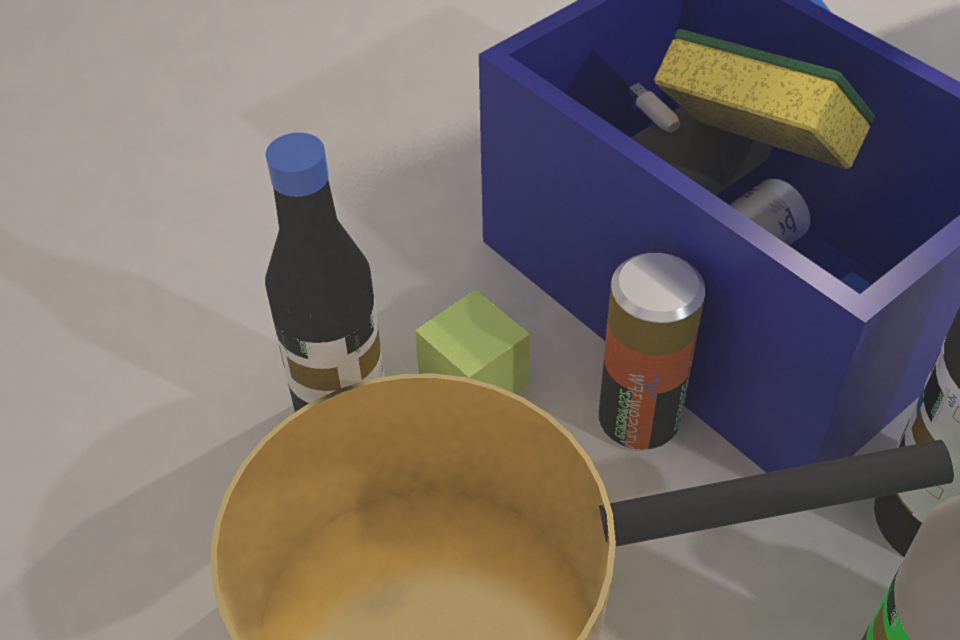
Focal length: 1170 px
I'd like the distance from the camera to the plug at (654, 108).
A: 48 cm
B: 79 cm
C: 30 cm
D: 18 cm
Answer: B
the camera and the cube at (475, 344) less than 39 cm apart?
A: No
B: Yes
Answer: A
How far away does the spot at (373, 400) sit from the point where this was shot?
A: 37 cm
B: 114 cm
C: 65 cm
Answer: C
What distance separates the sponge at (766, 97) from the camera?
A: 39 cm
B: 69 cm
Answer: B
